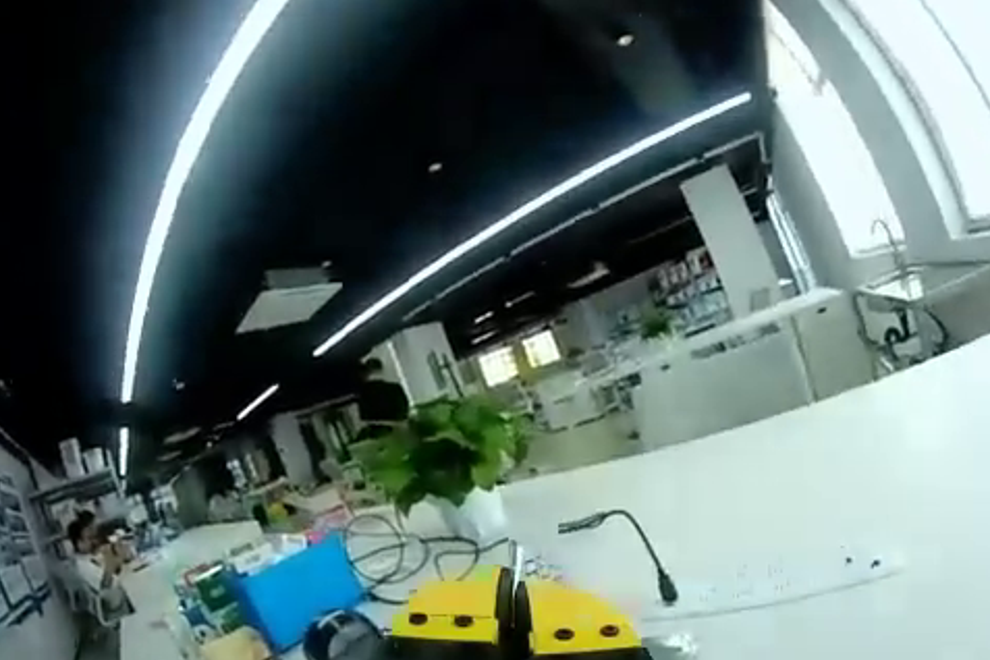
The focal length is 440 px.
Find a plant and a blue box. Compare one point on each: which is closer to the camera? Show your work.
Plant: pixel (451, 451), depth ≈ 83.0 cm
Blue box: pixel (308, 586), depth ≈ 61.5 cm
Comparison: 61.5 < 83.0
Answer: blue box
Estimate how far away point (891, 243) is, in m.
1.84
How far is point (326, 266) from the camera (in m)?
3.70
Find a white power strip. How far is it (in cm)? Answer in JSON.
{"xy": [787, 578], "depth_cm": 35.9}
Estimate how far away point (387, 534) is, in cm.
115.7
